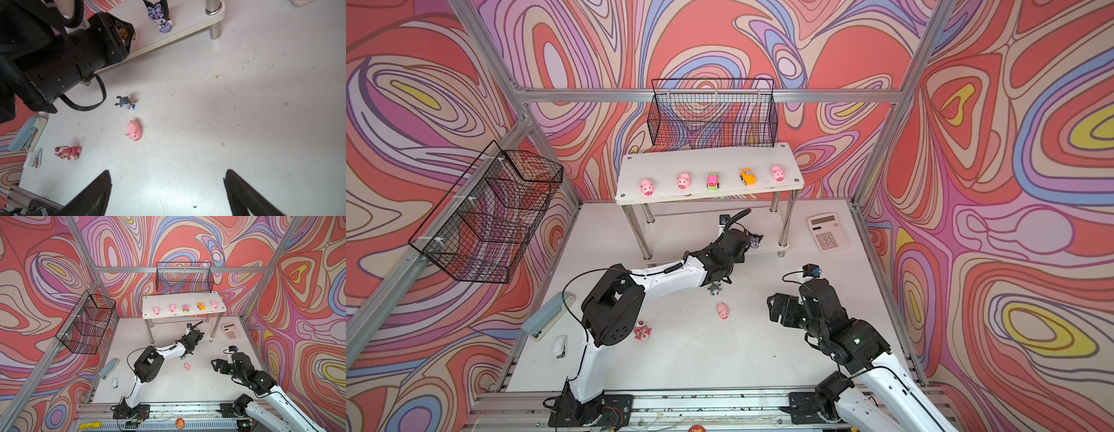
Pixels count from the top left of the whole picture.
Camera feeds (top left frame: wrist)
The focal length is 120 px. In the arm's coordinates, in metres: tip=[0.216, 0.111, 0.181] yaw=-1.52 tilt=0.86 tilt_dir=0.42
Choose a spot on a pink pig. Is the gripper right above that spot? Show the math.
Pink pig: pixel (133, 130)
Where the gripper would land: (200, 160)
Gap right in the picture ~ -0.155 m
Gap up in the picture ~ 0.062 m
Picture right, in the arm's axes = (cos(yaw), sin(yaw)) = (cos(-1.52), sin(-1.52)) = (0.051, -0.999)
Picture up, in the arm's axes = (-sin(yaw), cos(yaw)) = (0.999, 0.051)
Move = gap right * picture right + gap up * picture up = -0.155 * (0.051, -0.999) + 0.062 * (0.999, 0.051) = (0.054, 0.158) m
Target = tip + move = (0.216, 0.111) + (0.054, 0.158) = (0.270, 0.269) m
Distance to move = sqrt(0.054**2 + 0.158**2) = 0.167 m
Lined up (within 0.02 m)? 0.167 >= 0.02, so no
